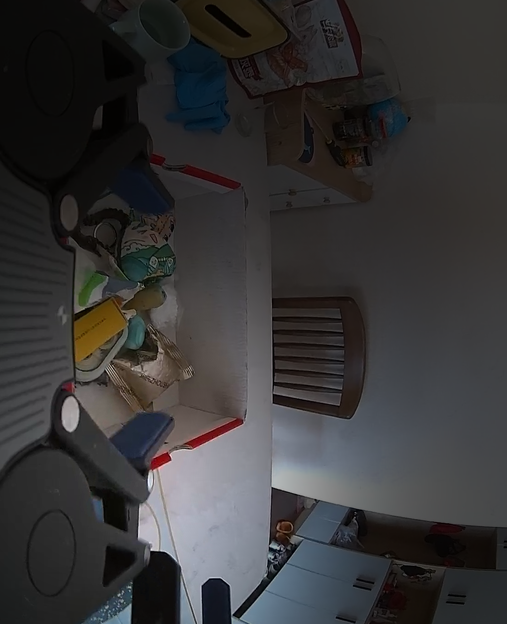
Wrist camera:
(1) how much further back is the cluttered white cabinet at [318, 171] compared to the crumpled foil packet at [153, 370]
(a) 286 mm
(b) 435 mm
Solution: b
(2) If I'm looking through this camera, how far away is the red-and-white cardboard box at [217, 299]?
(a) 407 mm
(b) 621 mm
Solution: a
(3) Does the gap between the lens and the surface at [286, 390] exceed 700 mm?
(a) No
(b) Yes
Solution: b
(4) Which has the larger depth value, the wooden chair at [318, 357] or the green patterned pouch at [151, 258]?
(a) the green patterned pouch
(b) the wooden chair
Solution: b
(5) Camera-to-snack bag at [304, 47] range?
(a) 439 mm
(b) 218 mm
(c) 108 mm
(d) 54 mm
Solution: a
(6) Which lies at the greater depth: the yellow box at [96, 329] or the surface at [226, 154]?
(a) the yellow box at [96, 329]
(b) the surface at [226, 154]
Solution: b
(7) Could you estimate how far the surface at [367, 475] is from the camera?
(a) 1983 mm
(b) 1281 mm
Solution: b
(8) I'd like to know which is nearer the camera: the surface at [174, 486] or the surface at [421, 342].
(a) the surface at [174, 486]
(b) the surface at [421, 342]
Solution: a
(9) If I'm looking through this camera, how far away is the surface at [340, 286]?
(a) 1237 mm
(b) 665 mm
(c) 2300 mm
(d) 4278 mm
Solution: a
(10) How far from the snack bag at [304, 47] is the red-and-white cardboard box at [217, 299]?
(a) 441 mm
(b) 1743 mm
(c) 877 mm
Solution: a
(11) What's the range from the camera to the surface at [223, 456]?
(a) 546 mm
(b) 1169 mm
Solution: a
